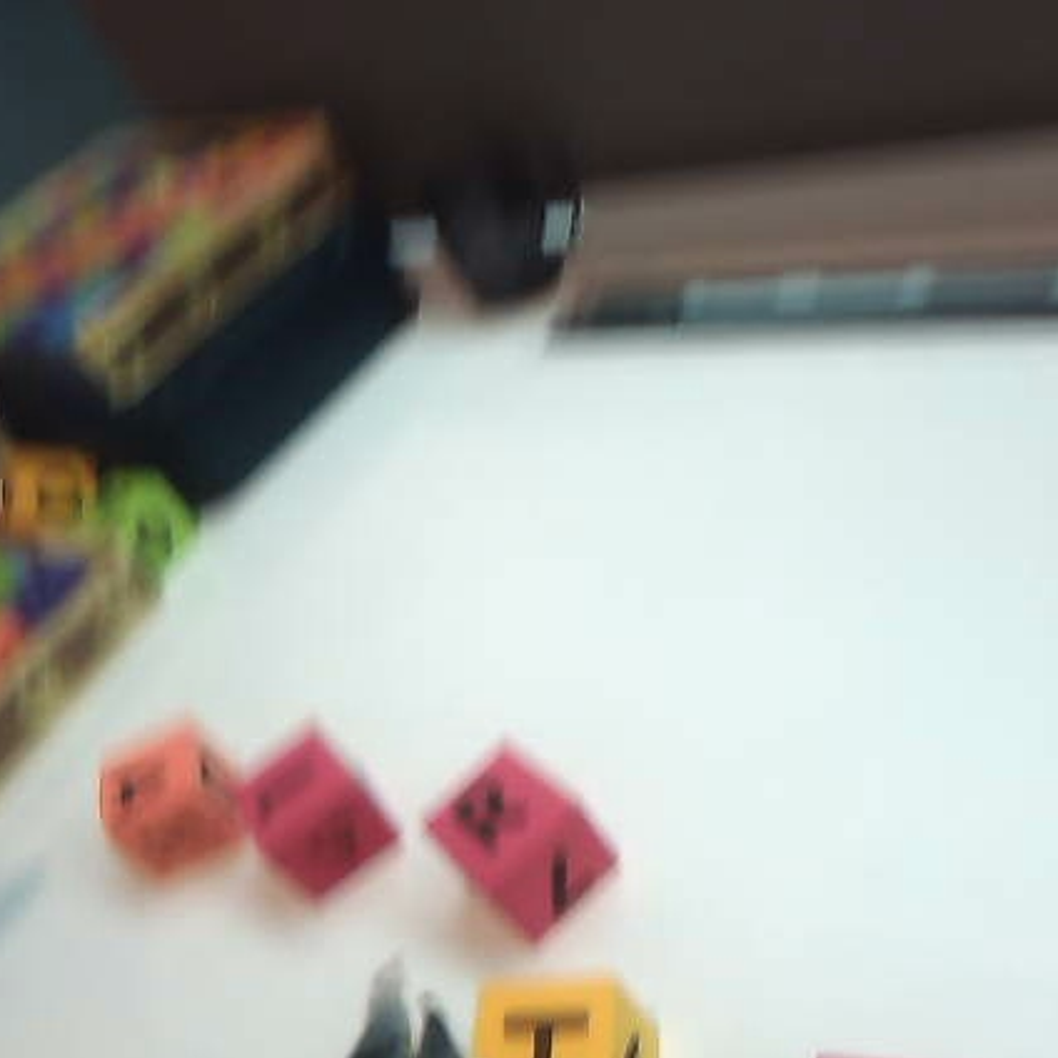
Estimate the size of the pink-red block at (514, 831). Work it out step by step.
Real span ≈ 6.4 cm
Edge pixels: (467, 784), (580, 896)
Span in pixels = √((580 − 467)² + (896 − 784)²) = 159 px
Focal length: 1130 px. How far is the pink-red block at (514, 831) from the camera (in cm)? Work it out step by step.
Depth = focal length × real span ÷ span in pixels = 1130 × 6.4 ÷ 159 = 45.5 cm
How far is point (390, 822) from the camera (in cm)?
51.0
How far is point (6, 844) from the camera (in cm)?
63.3
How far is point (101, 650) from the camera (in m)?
0.710
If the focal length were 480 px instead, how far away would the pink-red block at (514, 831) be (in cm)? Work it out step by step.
Depth = focal length × real span ÷ span in pixels = 480 × 6.4 ÷ 159 = 19.3 cm
